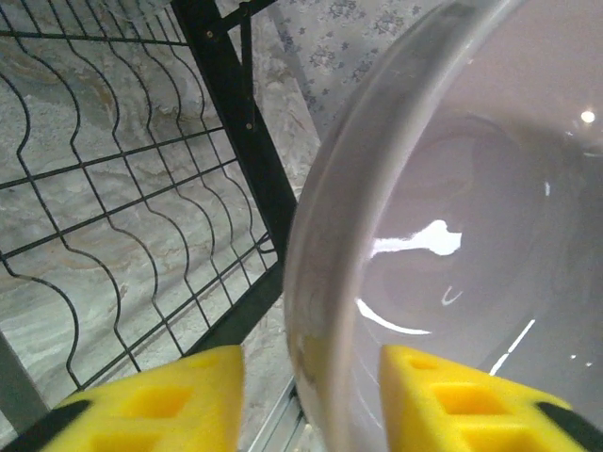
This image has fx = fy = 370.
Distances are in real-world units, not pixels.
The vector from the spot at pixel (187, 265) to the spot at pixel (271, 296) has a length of 8.8 centimeters.
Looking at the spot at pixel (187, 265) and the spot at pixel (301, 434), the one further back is the spot at pixel (301, 434).
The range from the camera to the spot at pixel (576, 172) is 13.6 centimeters.
